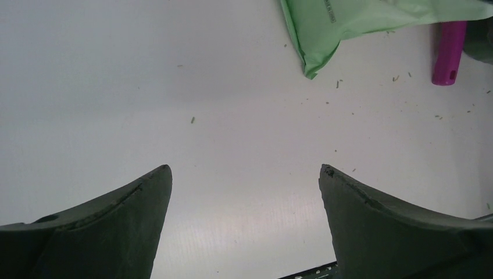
Relative to where the hand is now, is the green bag @ [325, 21] left or right? right
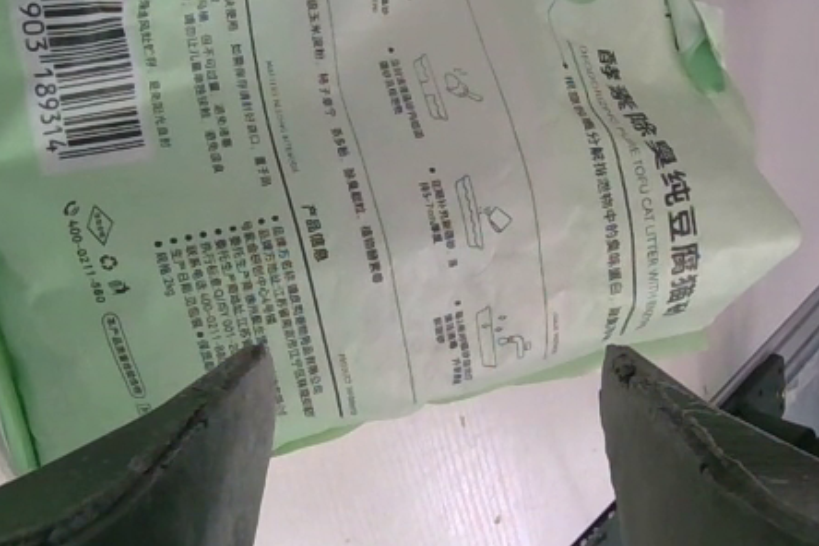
Relative to where the hand is now, is the bag @ [318, 109] left or right? left
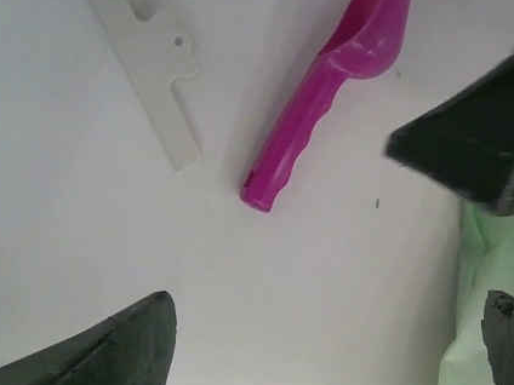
Relative to where the hand is now, is the magenta scoop @ [361, 50] left or right? right
